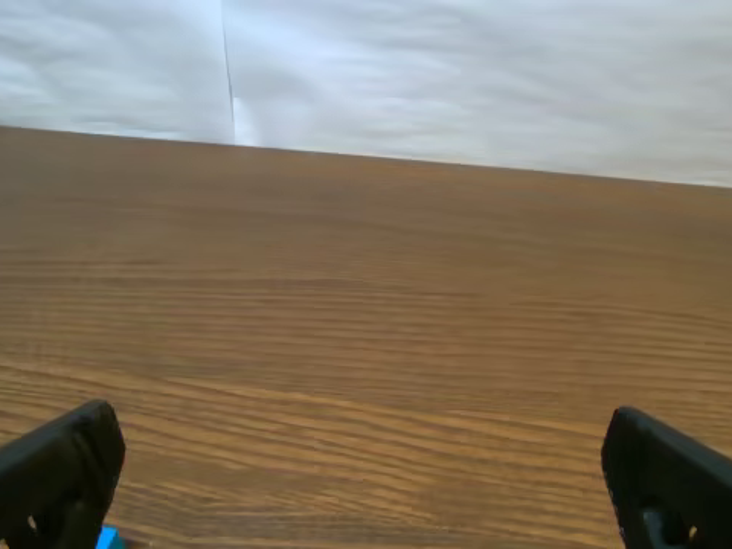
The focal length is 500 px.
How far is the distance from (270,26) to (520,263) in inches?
14.64

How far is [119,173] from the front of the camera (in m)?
0.55

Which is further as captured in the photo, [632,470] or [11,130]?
[11,130]

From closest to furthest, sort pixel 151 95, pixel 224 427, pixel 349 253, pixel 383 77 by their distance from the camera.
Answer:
pixel 224 427 < pixel 349 253 < pixel 383 77 < pixel 151 95

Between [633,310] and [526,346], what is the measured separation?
106 millimetres

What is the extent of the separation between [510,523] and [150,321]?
0.27 m

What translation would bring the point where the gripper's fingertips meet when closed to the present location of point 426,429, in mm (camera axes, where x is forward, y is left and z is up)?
(189, -36, -58)

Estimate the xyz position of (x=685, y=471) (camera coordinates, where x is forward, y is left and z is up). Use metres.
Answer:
(0.076, -0.049, -0.030)

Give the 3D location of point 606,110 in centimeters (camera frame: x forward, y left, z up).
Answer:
(55.8, -26.7, 18.2)

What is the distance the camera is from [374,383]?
31.7cm

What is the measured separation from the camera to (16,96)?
63.2cm

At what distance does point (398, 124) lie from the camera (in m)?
0.59

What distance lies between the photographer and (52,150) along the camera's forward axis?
0.60m

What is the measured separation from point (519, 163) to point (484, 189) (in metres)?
0.08

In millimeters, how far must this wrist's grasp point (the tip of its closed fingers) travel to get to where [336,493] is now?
174

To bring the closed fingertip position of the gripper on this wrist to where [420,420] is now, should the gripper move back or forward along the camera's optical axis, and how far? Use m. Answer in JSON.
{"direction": "forward", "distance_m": 0.195}

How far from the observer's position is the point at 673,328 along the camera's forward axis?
0.37 meters

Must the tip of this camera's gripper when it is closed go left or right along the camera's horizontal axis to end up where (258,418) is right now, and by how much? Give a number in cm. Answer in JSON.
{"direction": "left", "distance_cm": 6.2}

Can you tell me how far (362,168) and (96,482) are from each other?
0.53 m

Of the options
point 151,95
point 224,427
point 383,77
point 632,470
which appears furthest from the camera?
point 151,95

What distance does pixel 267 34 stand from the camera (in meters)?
0.55

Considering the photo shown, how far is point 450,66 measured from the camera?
0.55 m

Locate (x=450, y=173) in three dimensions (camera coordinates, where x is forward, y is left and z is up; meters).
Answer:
(0.587, -0.099, 0.119)

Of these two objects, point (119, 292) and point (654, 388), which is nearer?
point (654, 388)

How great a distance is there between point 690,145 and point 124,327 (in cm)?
61.0

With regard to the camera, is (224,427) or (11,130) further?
(11,130)

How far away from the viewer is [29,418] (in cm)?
28.1
